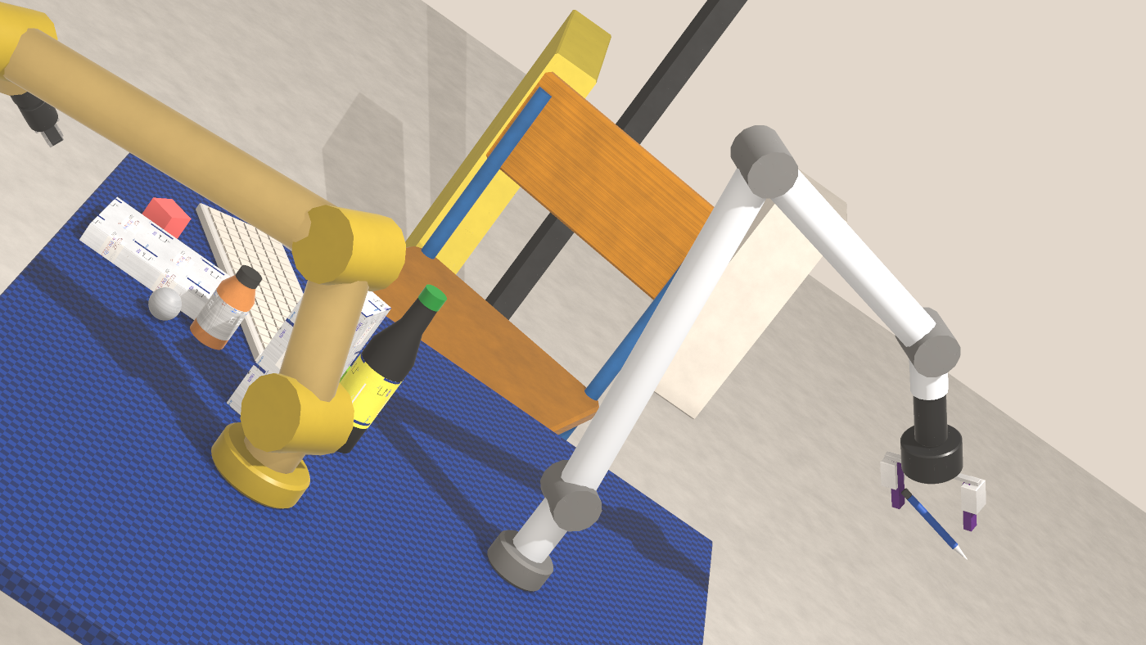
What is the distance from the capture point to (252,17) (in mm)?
6780

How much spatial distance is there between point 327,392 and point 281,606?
274 mm

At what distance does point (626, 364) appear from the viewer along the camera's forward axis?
10.568 feet

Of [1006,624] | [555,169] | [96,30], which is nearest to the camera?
[555,169]

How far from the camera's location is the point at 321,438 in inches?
120.79

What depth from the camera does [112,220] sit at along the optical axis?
338.8cm

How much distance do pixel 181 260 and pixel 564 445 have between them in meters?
0.65

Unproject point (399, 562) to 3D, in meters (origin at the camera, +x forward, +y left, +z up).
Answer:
(3.169, 0.201, -0.278)

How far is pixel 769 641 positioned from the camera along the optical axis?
5.57 metres

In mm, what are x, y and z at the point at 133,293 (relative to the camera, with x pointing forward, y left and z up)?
(3320, 533, 35)

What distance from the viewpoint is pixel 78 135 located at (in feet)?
18.03

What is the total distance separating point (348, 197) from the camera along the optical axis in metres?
6.16

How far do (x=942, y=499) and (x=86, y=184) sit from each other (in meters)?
2.66

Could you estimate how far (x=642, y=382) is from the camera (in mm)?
3212

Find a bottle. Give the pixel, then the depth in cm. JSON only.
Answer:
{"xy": [226, 308], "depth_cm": 330.9}

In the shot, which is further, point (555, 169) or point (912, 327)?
point (555, 169)

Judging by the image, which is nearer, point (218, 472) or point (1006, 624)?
point (218, 472)

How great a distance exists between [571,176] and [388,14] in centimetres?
298.5
